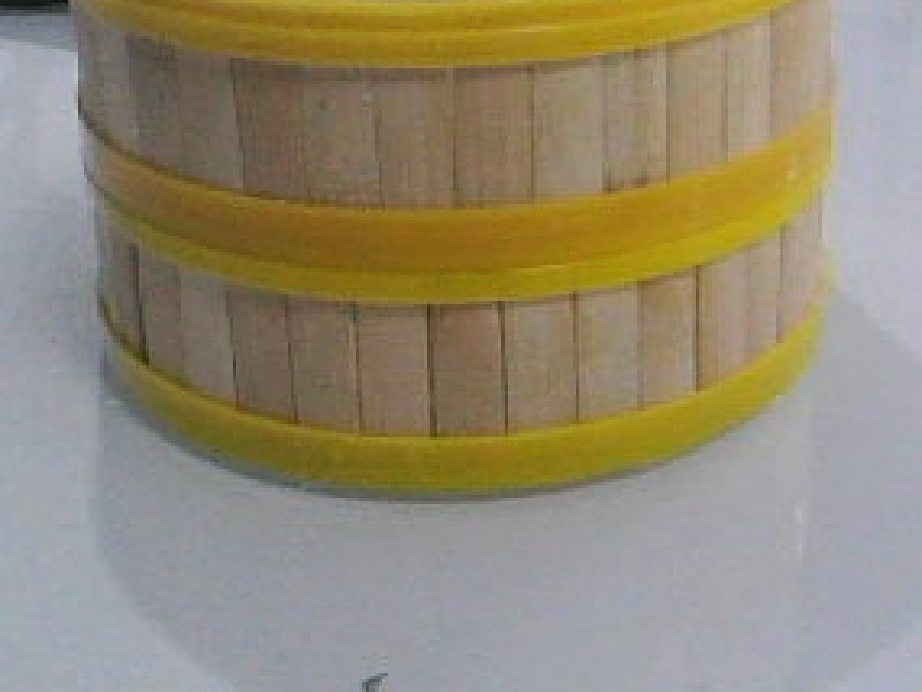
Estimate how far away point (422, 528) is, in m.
0.396
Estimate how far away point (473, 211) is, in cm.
37.5
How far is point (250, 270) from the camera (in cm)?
38.8
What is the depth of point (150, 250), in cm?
40.9
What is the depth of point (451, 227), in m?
0.376
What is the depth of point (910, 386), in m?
0.455
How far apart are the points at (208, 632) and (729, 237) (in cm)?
15.7
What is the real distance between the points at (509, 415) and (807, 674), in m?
0.096
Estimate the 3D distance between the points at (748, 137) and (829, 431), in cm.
8.8
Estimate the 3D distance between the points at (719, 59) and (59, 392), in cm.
21.4
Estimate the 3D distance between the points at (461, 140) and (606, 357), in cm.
6.8
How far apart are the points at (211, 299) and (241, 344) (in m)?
0.013
